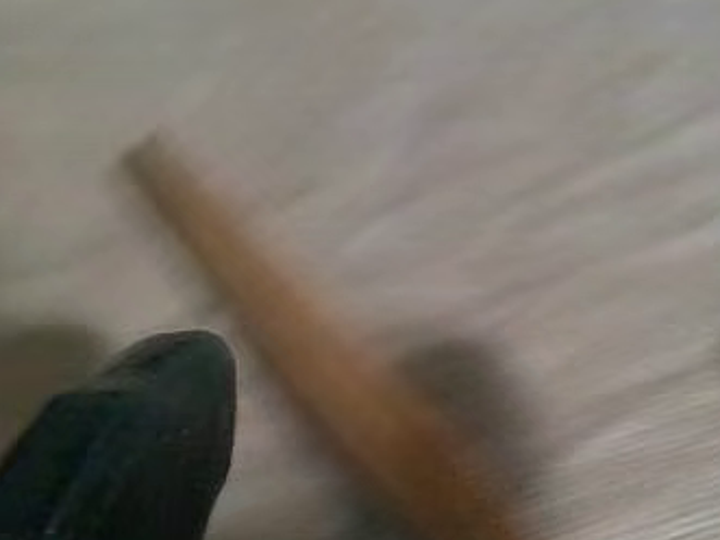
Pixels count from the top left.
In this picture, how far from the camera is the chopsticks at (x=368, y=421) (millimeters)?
145 mm.
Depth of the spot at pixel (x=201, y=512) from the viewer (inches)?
4 in.
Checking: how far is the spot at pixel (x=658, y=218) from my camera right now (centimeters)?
19 cm.
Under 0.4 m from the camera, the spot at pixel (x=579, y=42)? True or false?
True.
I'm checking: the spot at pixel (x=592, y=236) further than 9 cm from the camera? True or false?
True.
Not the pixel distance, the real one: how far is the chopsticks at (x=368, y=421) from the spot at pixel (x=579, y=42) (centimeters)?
13 cm.
